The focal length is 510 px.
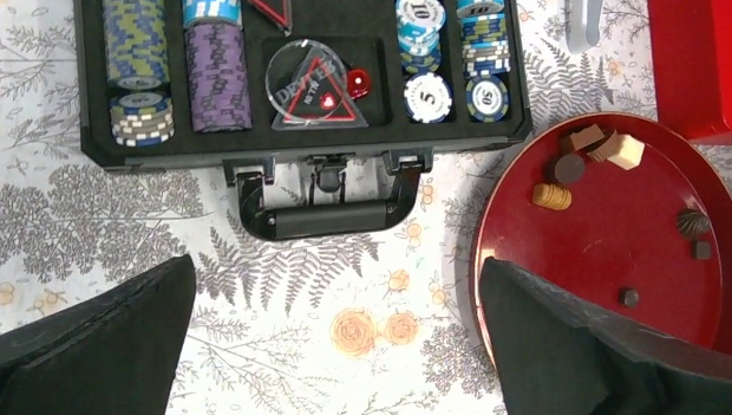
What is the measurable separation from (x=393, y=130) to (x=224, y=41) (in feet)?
0.440

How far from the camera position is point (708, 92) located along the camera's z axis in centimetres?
45.8

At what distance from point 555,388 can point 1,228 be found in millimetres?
382

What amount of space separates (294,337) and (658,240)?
0.365 m

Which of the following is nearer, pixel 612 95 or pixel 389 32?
pixel 389 32

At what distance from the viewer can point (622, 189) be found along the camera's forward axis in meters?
0.498

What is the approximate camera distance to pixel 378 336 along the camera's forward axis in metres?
0.418

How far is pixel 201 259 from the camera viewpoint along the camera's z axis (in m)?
0.382

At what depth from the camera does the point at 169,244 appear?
376mm

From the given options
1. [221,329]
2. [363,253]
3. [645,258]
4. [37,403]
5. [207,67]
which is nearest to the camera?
[37,403]

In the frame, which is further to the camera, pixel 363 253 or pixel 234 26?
pixel 363 253

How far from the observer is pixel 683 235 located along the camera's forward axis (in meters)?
0.512

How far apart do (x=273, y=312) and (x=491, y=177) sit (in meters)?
0.225

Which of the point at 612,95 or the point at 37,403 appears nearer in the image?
the point at 37,403

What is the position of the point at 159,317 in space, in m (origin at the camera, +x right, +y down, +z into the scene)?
(-0.050, 0.026, 0.120)

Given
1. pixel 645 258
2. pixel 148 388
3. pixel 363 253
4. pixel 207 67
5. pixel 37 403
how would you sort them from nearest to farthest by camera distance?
pixel 37 403 → pixel 148 388 → pixel 207 67 → pixel 363 253 → pixel 645 258

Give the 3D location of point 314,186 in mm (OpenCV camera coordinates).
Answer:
(-41, -17, 397)

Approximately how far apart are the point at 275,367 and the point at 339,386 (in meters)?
0.054

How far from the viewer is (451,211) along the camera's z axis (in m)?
0.447

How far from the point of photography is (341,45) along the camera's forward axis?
0.379m

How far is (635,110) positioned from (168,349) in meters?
0.520

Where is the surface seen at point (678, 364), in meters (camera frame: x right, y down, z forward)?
(0.044, 0.022, 0.073)

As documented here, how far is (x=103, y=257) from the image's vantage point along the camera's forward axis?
0.362 m
